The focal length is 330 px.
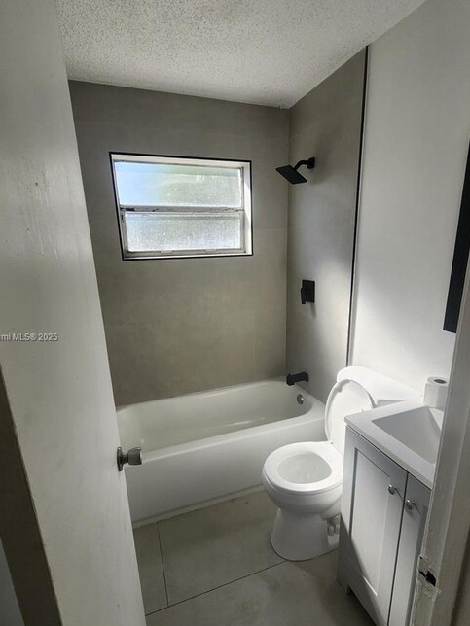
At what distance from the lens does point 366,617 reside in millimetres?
1266

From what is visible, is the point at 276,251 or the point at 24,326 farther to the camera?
the point at 276,251

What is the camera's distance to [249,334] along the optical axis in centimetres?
263

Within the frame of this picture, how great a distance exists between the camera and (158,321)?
2406 mm

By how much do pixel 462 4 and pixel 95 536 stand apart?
1995 mm

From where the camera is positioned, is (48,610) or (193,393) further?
(193,393)

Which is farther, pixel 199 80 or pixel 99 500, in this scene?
pixel 199 80

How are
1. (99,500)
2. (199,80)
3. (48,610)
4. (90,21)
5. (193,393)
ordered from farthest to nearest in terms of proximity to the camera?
(193,393)
(199,80)
(90,21)
(99,500)
(48,610)

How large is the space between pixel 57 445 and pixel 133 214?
82.4 inches

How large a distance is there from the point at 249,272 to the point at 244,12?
1435 millimetres

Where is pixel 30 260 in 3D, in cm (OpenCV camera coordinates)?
(-26, -7, 44)

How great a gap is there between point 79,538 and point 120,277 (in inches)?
76.6

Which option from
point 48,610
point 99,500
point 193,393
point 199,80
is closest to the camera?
point 48,610

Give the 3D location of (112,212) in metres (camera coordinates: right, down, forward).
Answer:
(-0.79, -0.64, 2.22)

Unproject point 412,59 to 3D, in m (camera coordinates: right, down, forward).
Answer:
(0.76, -1.07, 1.48)

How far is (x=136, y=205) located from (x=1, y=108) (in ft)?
6.59

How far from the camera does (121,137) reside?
2.16 m

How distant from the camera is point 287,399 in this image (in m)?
2.63

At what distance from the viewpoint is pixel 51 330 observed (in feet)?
1.63

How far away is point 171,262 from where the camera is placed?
7.79ft

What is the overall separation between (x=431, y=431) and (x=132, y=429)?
75.0 inches

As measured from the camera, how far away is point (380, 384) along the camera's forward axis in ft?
5.23

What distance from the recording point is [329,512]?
1498 mm
